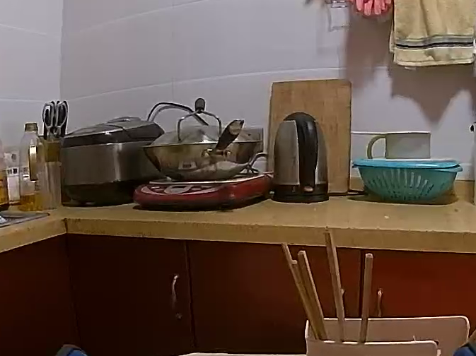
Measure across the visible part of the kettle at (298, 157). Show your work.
Real span ≈ 13.8 cm
Edge pixels: (274, 157), (326, 157)
Span in the image = 326 - 274 = 52 px
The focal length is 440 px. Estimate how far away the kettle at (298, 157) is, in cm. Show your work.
Depth = focal length · real span / span in the image = 440 · 13.8 / 52 = 116.8 cm
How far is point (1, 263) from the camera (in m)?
0.82
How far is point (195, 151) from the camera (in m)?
1.07
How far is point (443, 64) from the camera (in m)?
1.11
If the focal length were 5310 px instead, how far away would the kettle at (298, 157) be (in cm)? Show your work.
Depth = focal length · real span / span in the image = 5310 · 13.8 / 52 = 1409.2 cm
